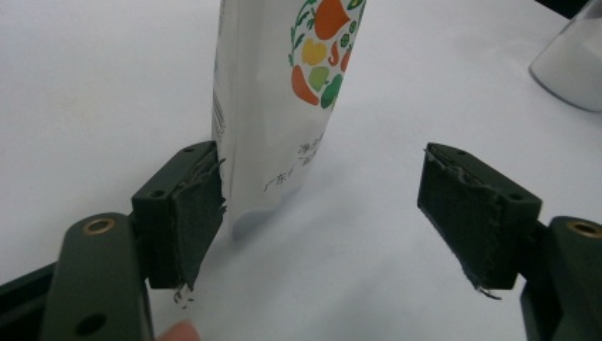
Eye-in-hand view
- Is the spot at pixel column 501, row 255 more remote from the camera than the spot at pixel column 408, row 63? Write 1 for yes and 0 for no.
- 0
- Which is closest to the camera between the spot at pixel column 382, row 105 and the spot at pixel column 30, row 101?
- The spot at pixel column 30, row 101 is the nearer one.
- Estimate the true distance between the spot at pixel column 240, row 85 and the spot at pixel column 550, row 321.
- Roughly 9.0 cm.
